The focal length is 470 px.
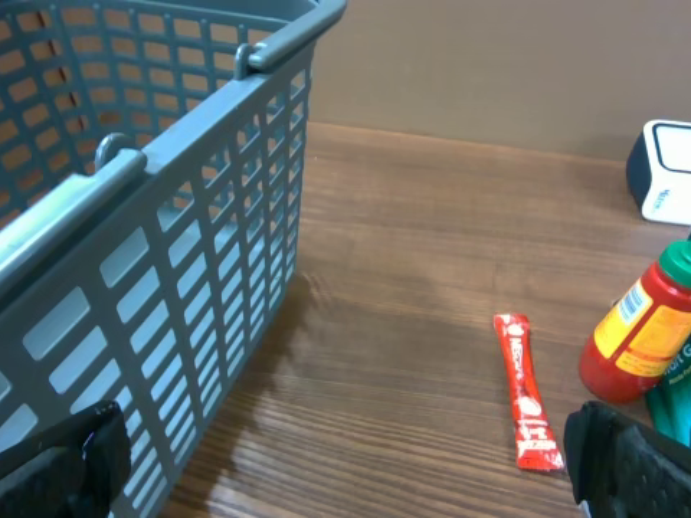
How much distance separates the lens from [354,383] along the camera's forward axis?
41.9cm

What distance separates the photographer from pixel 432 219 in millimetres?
594

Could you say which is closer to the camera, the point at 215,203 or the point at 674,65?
the point at 215,203

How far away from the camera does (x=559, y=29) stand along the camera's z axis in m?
0.612

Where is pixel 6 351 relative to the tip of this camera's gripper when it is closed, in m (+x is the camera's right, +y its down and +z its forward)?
(-0.102, -0.006, 0.044)

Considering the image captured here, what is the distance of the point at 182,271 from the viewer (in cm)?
23.3

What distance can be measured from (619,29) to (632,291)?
423 mm

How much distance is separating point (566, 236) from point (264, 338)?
15.32 inches

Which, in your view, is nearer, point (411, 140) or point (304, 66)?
point (304, 66)

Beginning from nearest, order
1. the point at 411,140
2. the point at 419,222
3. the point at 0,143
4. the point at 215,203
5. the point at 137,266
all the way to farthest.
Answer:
the point at 137,266 → the point at 215,203 → the point at 0,143 → the point at 419,222 → the point at 411,140

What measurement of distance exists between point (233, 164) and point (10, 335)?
13.8 centimetres

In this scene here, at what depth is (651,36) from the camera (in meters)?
0.594

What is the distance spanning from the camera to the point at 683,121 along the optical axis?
2.153 ft

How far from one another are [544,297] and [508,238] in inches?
3.90

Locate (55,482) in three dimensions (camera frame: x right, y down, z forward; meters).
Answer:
(-0.046, 0.036, 0.075)

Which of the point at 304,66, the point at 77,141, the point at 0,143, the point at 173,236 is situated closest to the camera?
the point at 173,236

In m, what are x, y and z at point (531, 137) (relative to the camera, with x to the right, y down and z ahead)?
(0.291, -0.190, 0.721)

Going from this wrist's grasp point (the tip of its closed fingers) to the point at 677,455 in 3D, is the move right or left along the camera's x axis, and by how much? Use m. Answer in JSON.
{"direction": "right", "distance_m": 0.049}

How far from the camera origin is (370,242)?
559mm

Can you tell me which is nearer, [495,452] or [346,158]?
[495,452]

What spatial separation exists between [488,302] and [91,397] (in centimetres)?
39.4

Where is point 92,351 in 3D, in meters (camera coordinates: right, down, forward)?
(-0.106, 0.039, 0.197)

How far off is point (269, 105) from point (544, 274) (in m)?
0.385

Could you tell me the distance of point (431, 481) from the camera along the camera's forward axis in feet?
1.170

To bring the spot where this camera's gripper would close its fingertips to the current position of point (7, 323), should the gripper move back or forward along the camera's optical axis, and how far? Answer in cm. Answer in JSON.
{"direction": "forward", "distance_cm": 3.9}

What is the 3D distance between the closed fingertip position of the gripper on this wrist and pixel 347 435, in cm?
30.8

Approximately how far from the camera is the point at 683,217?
0.590 m
